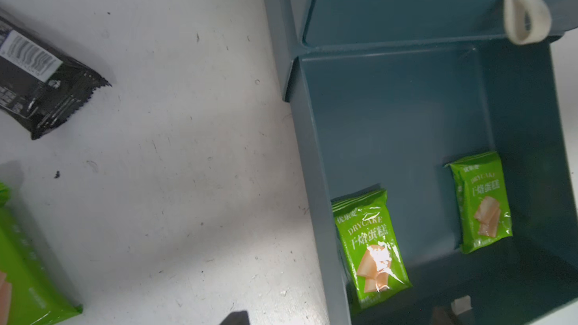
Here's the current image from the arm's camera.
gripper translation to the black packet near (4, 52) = Left by 6.6 in, up by 2.8 in, forward by 3.5 in
